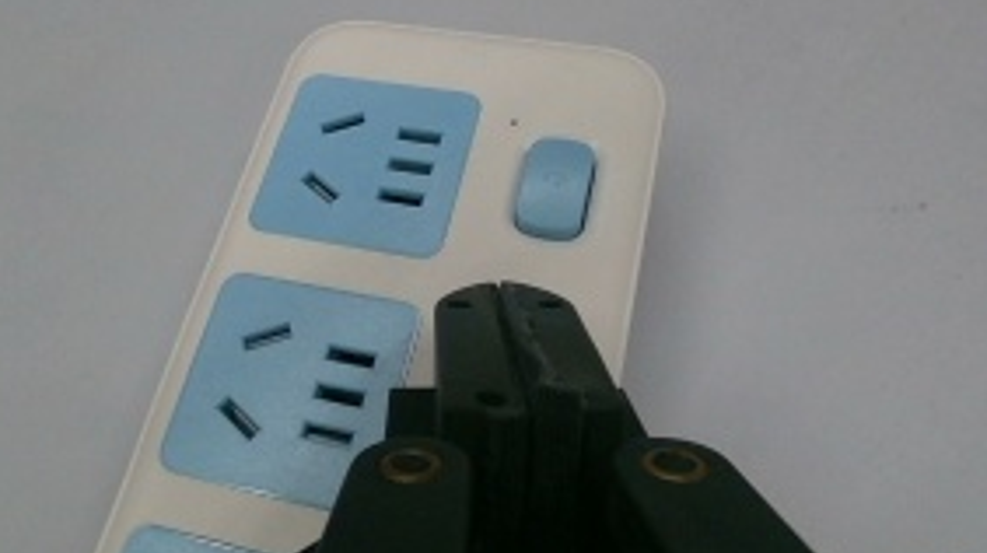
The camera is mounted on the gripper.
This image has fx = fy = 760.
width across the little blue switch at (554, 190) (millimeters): 11
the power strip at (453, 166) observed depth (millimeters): 131
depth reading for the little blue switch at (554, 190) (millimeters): 126
